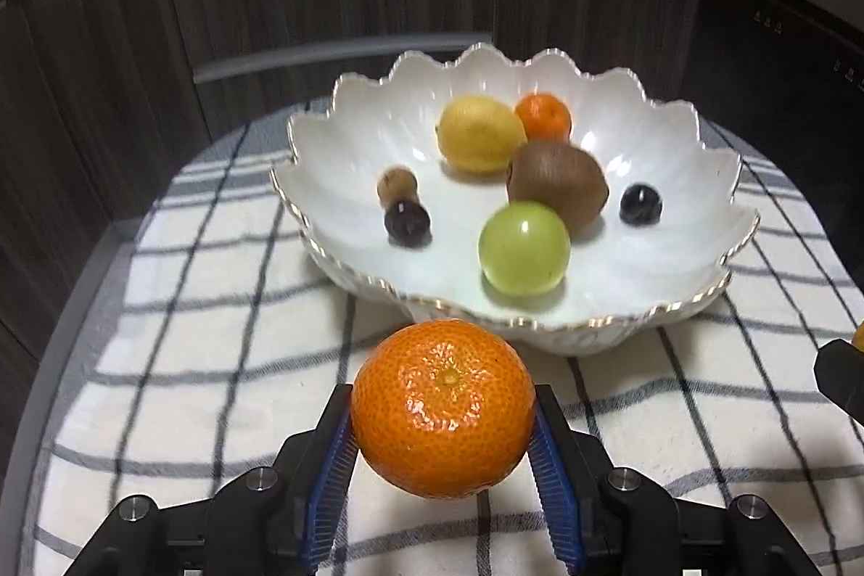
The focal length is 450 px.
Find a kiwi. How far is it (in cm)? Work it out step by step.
Pixel: (553, 173)
Edge pixels: (512, 156), (603, 206)
Apparent size = √((603 − 512)² + (206 − 156)²) = 104 px
Real size ≈ 6.2 cm
Depth = focal length × real size / apparent size = 450 × 6.2 / 104 = 26.8 cm
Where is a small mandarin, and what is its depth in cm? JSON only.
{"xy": [445, 399], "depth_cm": 9.5}
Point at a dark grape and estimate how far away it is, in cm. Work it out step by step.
Pixel: (408, 223)
Edge pixels: (407, 199), (407, 246)
Apparent size = 246 − 199 = 47 px
Real size ≈ 2.7 cm
Depth = focal length × real size / apparent size = 450 × 2.7 / 47 = 25.9 cm
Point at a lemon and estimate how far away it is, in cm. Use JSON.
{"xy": [481, 130], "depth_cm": 28.4}
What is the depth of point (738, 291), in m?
0.253
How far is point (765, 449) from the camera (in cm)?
17.9
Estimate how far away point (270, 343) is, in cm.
23.2
